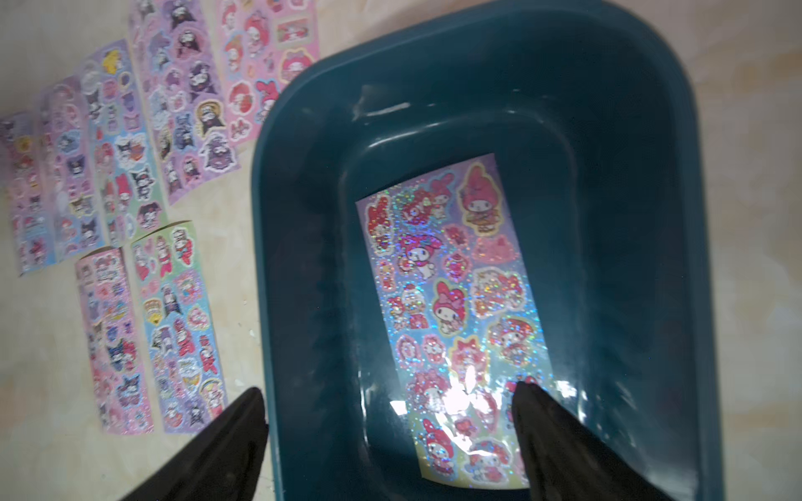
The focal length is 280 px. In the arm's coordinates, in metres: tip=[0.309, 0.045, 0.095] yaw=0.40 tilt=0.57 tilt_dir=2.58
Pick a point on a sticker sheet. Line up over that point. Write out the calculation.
Sticker sheet: at (452, 282)
Spot straight below the gripper: (435, 334)
Offset right in the picture ~ 0.010 m
Offset up in the picture ~ 0.028 m
Picture right, in the arm's axes = (cos(yaw), sin(yaw)) = (cos(0.40), sin(0.40)) = (0.921, 0.389)
Picture up, in the arm's axes = (-sin(yaw), cos(yaw)) = (-0.389, 0.921)
Move = offset right * picture right + offset up * picture up = 0.010 * (0.921, 0.389) + 0.028 * (-0.389, 0.921) = (-0.002, 0.030) m
New position = tip + move = (0.309, 0.045) + (-0.002, 0.030) = (0.307, 0.075) m
Length of the move = sqrt((-0.002)**2 + 0.030**2) = 0.030 m
Lined up before moving (within 0.02 m)? 0.030 >= 0.02, so no
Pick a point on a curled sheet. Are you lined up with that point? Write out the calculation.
Curled sheet: at (126, 171)
Spot straight below the gripper: (435, 334)
Offset right in the picture ~ -0.292 m
Offset up in the picture ~ 0.109 m
Picture right, in the arm's axes = (cos(yaw), sin(yaw)) = (cos(0.40), sin(0.40)) = (0.921, 0.389)
Picture up, in the arm's axes = (-sin(yaw), cos(yaw)) = (-0.389, 0.921)
Move = offset right * picture right + offset up * picture up = -0.292 * (0.921, 0.389) + 0.109 * (-0.389, 0.921) = (-0.311, -0.013) m
New position = tip + move = (0.309, 0.045) + (-0.311, -0.013) = (-0.002, 0.032) m
Length of the move = sqrt((-0.311)**2 + (-0.013)**2) = 0.311 m
Lined up (within 0.02 m)? 0.311 >= 0.02, so no
